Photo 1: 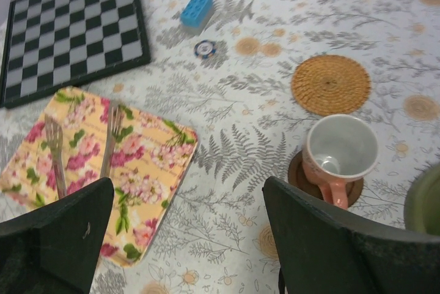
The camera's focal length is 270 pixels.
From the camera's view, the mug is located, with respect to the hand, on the right.
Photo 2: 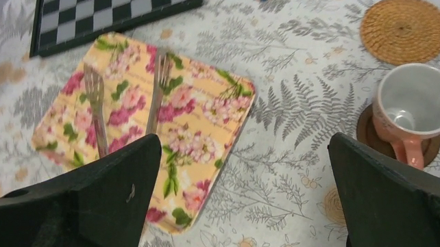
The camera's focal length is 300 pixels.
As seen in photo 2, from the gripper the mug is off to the right.
